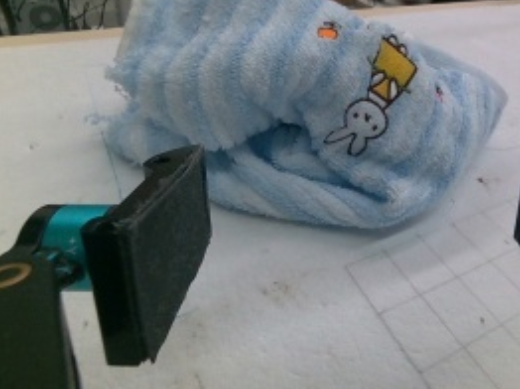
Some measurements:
At its longest, the towel measures roughly 16.2 centimetres.
The width of the towel is 9.6 centimetres.
